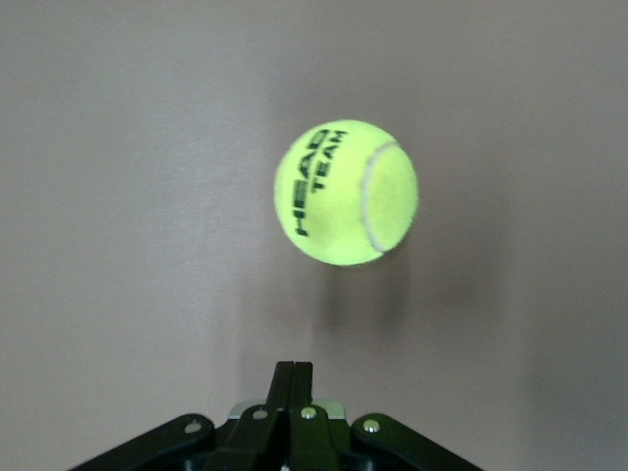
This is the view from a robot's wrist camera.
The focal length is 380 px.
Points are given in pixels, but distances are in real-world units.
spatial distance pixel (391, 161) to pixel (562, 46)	13.4 centimeters.
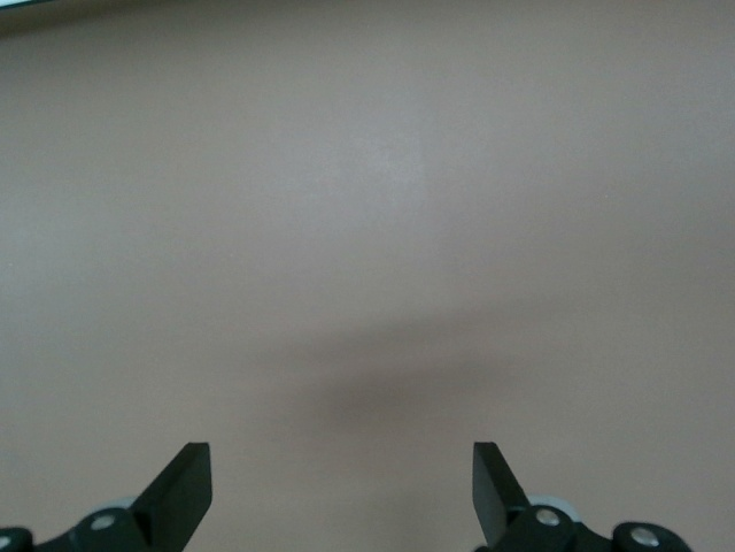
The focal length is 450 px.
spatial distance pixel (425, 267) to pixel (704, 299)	36.3 centimeters.
